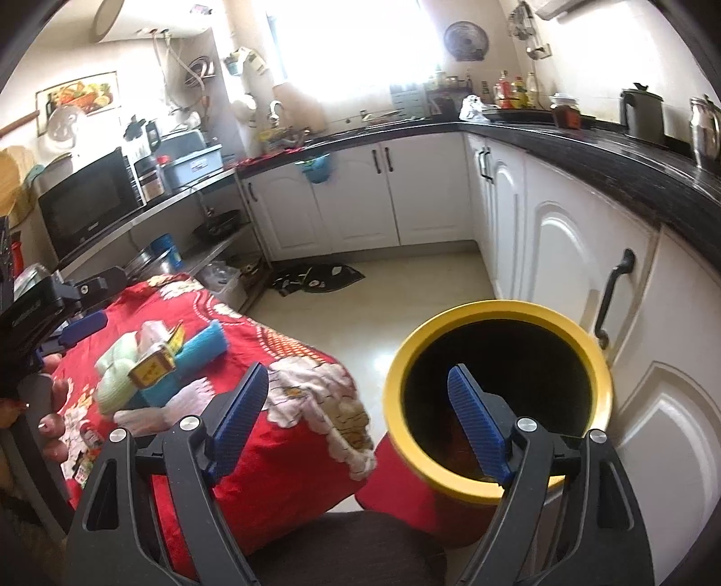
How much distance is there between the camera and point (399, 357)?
1.091 ft

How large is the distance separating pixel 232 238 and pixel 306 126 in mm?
971

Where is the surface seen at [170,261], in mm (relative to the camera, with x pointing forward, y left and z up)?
(1042, 860, 156)

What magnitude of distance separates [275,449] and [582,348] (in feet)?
1.179

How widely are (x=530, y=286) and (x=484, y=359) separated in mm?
270

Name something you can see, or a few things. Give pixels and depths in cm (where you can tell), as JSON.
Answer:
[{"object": "dark mat", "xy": [320, 277], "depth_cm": 161.5}, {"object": "black counter", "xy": [631, 166]}, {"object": "yellow-rimmed trash bin", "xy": [500, 318], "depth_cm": 35.3}, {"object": "red flowered cloth", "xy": [288, 450], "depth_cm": 21.8}, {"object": "microwave", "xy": [90, 198]}, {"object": "yellow-and-red carton", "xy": [150, 368], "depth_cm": 22.2}]

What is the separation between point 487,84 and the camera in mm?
1210

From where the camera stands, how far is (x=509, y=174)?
58.1cm

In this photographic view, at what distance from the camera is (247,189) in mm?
1496

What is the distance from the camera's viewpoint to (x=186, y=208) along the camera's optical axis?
4.841ft

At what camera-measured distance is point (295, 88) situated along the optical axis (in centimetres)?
151.0

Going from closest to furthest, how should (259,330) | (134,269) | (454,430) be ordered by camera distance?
(259,330)
(454,430)
(134,269)

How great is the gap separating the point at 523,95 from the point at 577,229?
52.21 inches

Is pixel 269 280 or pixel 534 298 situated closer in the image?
pixel 534 298

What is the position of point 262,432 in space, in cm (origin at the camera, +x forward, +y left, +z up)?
(22.2, 8.9, -12.6)

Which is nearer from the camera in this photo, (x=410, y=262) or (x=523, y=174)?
(x=523, y=174)

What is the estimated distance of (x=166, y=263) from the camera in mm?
992

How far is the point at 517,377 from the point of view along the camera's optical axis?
372 millimetres
